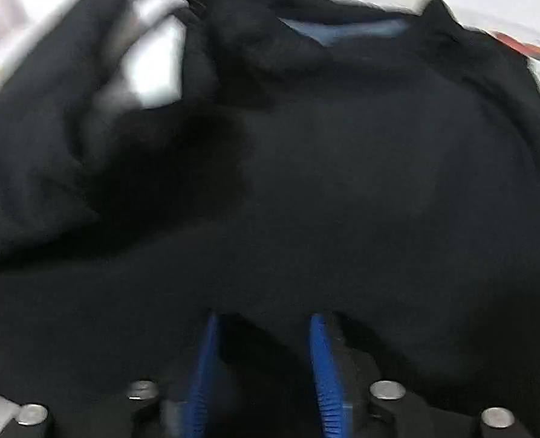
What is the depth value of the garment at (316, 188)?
The depth is 16.2 centimeters.
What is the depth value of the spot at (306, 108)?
The depth is 18.5 centimeters.
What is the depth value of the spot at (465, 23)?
The depth is 38.3 centimeters.
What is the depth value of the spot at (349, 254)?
The depth is 15.0 centimeters.
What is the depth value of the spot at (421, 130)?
The depth is 18.1 centimeters.
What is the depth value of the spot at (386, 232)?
The depth is 15.4 centimeters.
